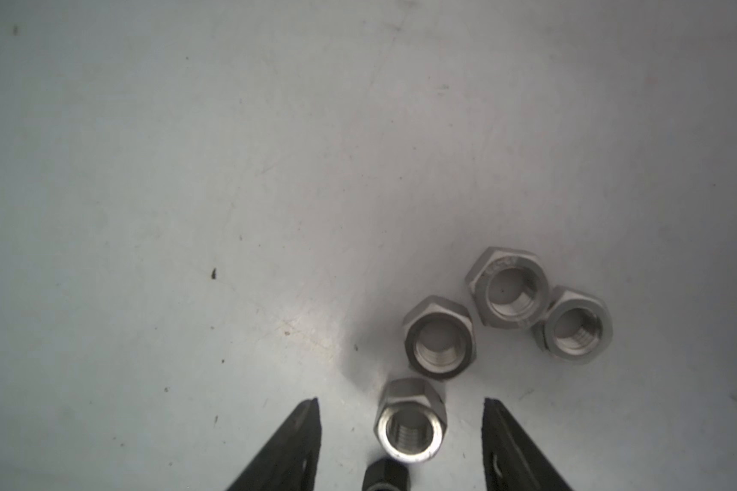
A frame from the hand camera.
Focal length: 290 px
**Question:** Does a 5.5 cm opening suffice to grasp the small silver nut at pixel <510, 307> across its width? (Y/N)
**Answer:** Y

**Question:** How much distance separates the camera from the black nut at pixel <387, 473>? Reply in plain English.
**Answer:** That's 11 cm.

